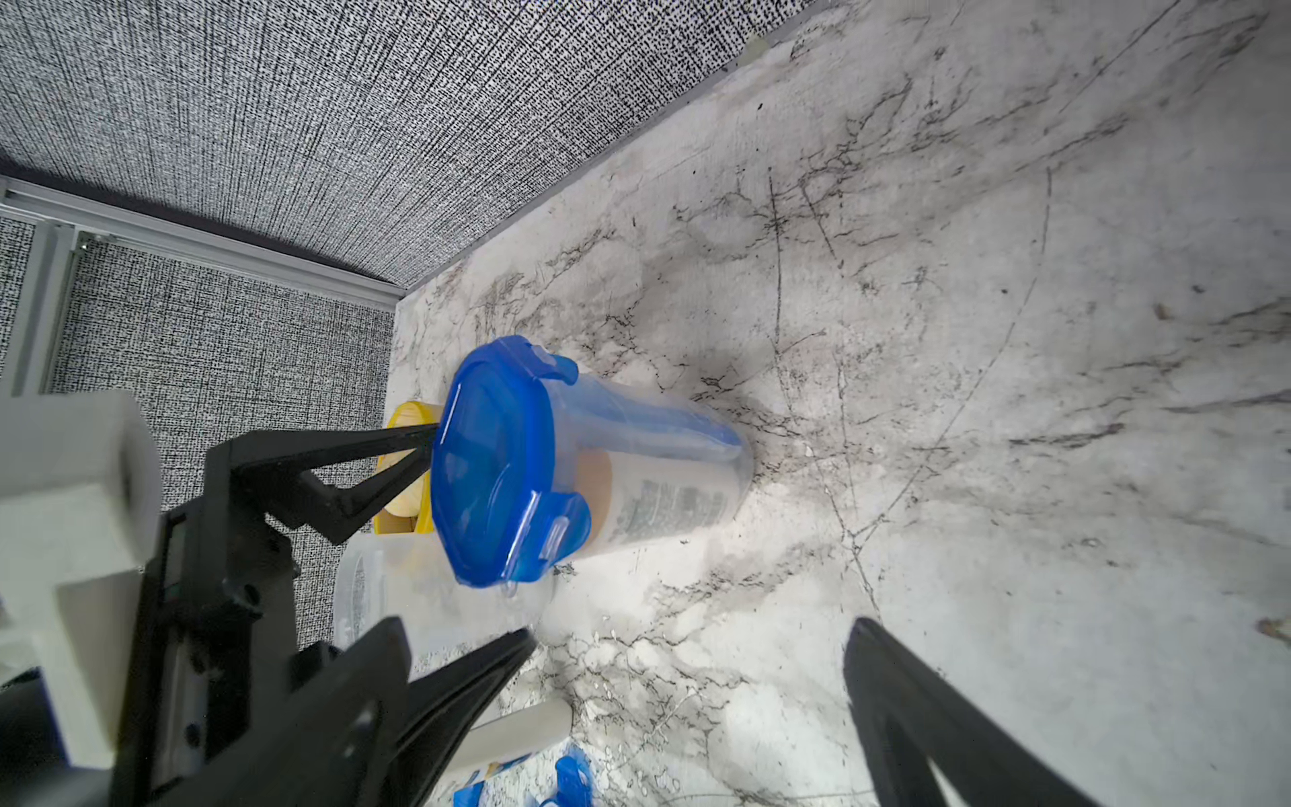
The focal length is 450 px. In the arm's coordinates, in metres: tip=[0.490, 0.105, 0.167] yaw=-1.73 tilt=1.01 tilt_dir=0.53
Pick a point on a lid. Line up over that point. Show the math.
Lid: pixel (508, 525)
Where the gripper would land: (879, 581)
Error right in the image ≈ -0.065 m
Error up in the image ≈ 0.023 m
Image right, in the arm's axes = (cos(yaw), sin(yaw)) = (cos(-1.73), sin(-1.73)) = (-0.159, -0.987)
Image up, in the arm's axes = (-sin(yaw), cos(yaw)) = (0.987, -0.159)
Move = error right * image right + error up * image up = -0.065 * (-0.159, -0.987) + 0.023 * (0.987, -0.159) = (0.033, 0.060) m
Target = tip + move = (0.490, 0.105) + (0.033, 0.060) = (0.523, 0.165) m
Length of the move = sqrt(0.033^2 + 0.060^2) = 0.068 m
Already lined up (within 0.02 m)? 0.068 >= 0.02, so no
